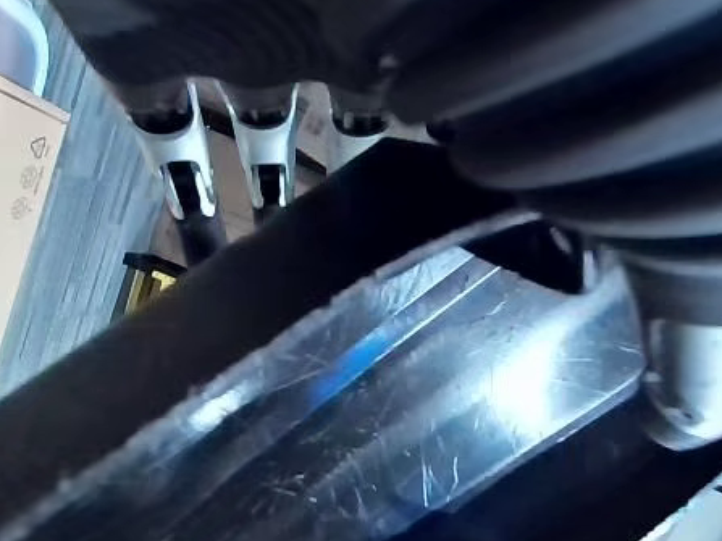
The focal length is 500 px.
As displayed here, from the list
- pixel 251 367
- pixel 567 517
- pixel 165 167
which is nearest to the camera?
pixel 251 367

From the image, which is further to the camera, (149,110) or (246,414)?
(246,414)

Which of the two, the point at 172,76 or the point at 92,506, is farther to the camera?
the point at 92,506

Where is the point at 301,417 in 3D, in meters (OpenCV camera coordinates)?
(-0.023, 0.057, 0.187)

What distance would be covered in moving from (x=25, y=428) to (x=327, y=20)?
79 millimetres

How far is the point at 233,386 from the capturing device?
92 millimetres

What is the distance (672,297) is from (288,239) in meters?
0.070

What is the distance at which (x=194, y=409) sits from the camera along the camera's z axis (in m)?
0.088

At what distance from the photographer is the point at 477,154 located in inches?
2.86

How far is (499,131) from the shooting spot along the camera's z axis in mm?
68

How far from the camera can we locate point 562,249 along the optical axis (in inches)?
5.13

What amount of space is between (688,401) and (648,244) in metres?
0.048

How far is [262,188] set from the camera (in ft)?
0.560

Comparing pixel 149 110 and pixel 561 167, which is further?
pixel 149 110

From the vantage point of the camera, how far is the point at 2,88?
0.418 metres

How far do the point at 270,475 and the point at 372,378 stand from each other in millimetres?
57

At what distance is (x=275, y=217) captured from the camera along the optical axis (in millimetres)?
117

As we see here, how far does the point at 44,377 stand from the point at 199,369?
32 millimetres

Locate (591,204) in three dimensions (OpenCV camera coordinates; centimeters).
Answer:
(3.0, -0.8, 7.1)

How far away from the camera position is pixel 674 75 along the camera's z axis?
0.054 m

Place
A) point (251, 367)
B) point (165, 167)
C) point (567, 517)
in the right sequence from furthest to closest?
point (567, 517) → point (165, 167) → point (251, 367)

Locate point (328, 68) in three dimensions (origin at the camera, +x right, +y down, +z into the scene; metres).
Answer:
(-0.005, -0.027, 0.074)

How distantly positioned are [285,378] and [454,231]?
0.101m
